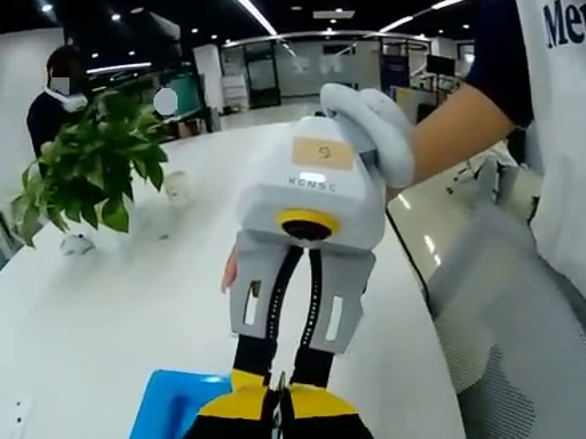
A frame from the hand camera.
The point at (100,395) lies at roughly 25.0 cm from the camera.
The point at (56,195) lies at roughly 41.0 cm from the camera.
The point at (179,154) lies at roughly 130.6 cm from the camera.
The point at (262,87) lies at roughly 596.9 cm from the camera.
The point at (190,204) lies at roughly 72.9 cm from the camera.
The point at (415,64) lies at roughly 506.9 cm from the camera.
